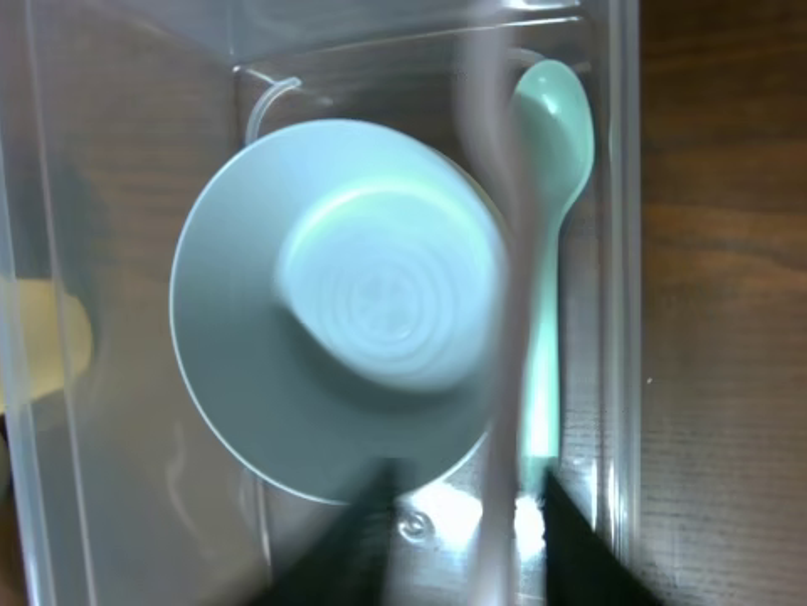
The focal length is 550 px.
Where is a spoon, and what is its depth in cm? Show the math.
Position in the image: (552, 108)
Edges: (552, 61), (559, 444)
Apparent size = sqrt((559 - 552)^2 + (444 - 61)^2) = 383 px
Real size ≈ 14.5 cm
Depth = focal length * real size / apparent size = 550 * 14.5 / 383 = 20.8 cm
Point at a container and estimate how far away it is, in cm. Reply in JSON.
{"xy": [118, 85], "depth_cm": 25.9}
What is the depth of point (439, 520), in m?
0.236
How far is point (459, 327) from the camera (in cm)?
20.2
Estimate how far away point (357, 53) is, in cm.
22.3
